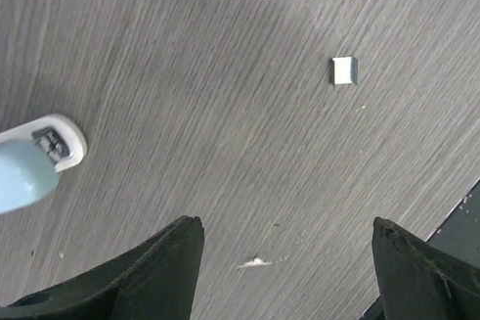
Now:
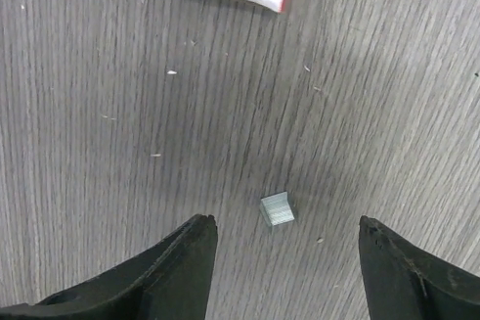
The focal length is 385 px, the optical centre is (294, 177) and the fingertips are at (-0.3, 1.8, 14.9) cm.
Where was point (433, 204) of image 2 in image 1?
[449, 95]
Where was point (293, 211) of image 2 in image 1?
[353, 77]
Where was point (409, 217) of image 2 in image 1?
[430, 102]
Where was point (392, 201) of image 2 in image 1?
[423, 85]
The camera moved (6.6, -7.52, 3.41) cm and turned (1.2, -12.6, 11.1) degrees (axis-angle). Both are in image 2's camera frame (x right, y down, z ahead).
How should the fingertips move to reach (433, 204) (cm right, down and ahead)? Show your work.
Match in image 1: (449, 95)
Lens distortion: small
Corrected for the turn = (449, 95) rotated by (-1.2, 12.6, -11.1) degrees = (536, 54)
Shift in y = 54 - 204 = -150 px
Pixels from centre = 54 - 177 = -123 px
Depth = (focal length · move down - pixels from centre · move ahead) / shift = (385 · (-7.52) - (-123) · 3.41) / (-150) = (-2895.2 - (-419.43)) / (-150) = -2475.77 / (-150) = 16.5 cm
Right of the camera = (x - centre x) · depth / focal length = (433 - 294) · 16.5 / 385 = 6.0 cm
Down from the camera = (y - centre y) · depth / focal length = (204 - 177) · 16.5 / 385 = 1.2 cm
From the fingertips = (right, down, depth) - fingertips = (6.0, 1.2, 16.5) - (-0.3, 1.8, 14.9) = (6.3, -0.6, 1.6) cm
Between the fingers? no
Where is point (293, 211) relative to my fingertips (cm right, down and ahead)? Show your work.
Match in image 1: (353, 77)
Lens distortion: small
Corrected for the turn = (353, 77) rotated by (-1.2, 12.6, -11.1) degrees = (422, 62)
Shift in y = 62 - 211 = -149 px
Pixels from centre = 62 - 177 = -115 px
Depth = (focal length · move down - pixels from centre · move ahead) / shift = (385 · (-7.52) - (-115) · 3.41) / (-149) = (-2895.2 - (-392.15)) / (-149) = -2503.05 / (-149) = 16.8 cm
Right of the camera = (x - centre x) · depth / focal length = (293 - 294) · 16.8 / 385 = 0.0 cm
Down from the camera = (y - centre y) · depth / focal length = (211 - 177) · 16.8 / 385 = 1.5 cm
From the fingertips = (right, down, depth) - fingertips = (0.0, 1.5, 16.8) - (-0.3, 1.8, 14.9) = (0.3, -0.3, 1.9) cm
Between the fingers? maybe
